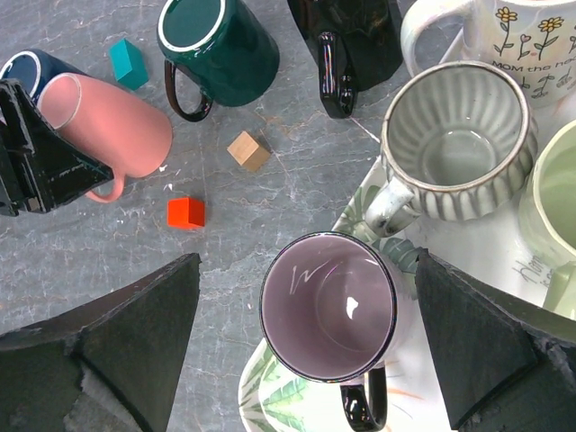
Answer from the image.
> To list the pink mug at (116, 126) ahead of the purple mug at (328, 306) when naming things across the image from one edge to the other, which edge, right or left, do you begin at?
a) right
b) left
b
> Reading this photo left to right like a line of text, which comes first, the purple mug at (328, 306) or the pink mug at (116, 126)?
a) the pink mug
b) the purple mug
a
